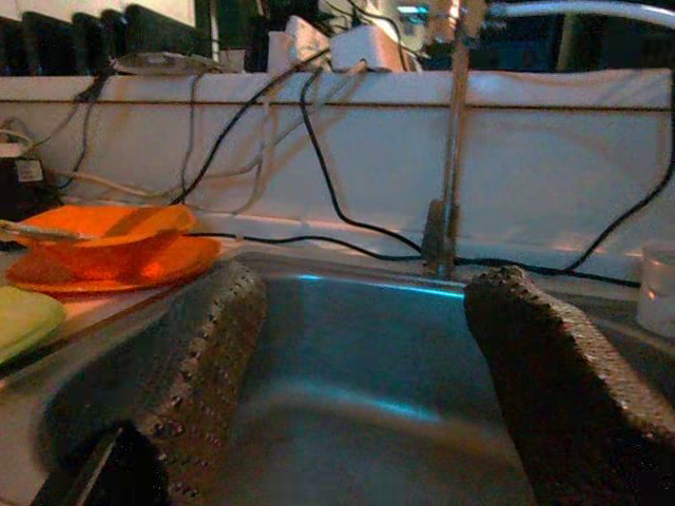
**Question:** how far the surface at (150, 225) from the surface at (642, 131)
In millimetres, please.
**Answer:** ~577 millimetres

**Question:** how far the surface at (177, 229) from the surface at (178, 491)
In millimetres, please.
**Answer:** ~424 millimetres

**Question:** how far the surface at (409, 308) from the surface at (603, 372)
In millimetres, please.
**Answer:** ~422 millimetres

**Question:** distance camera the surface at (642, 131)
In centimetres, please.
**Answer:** ~44.0 centimetres

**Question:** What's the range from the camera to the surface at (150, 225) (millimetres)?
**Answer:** ~541 millimetres

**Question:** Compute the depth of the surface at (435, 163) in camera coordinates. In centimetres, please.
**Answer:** ~51.7 centimetres

